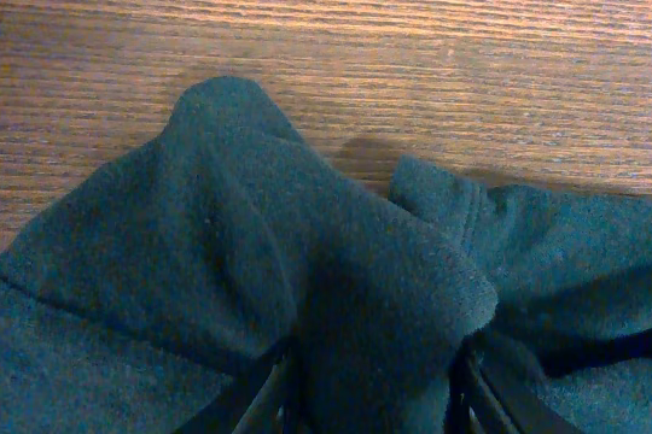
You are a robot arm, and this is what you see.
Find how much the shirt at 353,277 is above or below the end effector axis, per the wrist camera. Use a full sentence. The up/down offset of the shirt at 353,277 from the tool axis, in the gripper's own frame, is 0.021 m up.
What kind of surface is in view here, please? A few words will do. A brown wood-grain surface
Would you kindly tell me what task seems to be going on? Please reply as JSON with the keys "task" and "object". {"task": "handling or gripping cloth", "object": "dark blue-green fabric"}
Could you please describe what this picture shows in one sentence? A crumpled piece of dark blue-green fabric lies on a brown wood-grain surface, with dark gripper fingers reaching in at the bottom edge.
